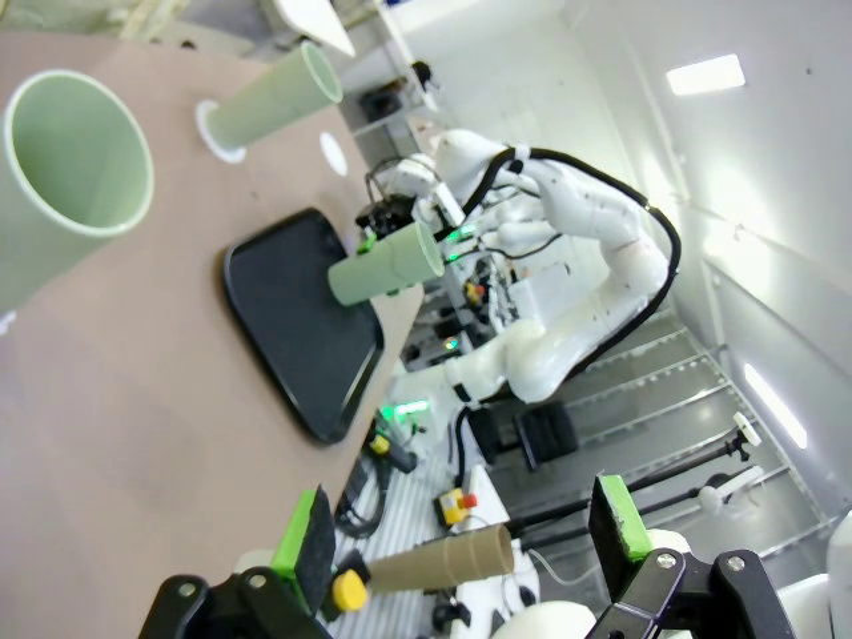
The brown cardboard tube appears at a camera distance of 0.717 m.
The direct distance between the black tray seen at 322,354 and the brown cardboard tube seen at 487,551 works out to 0.408 m.
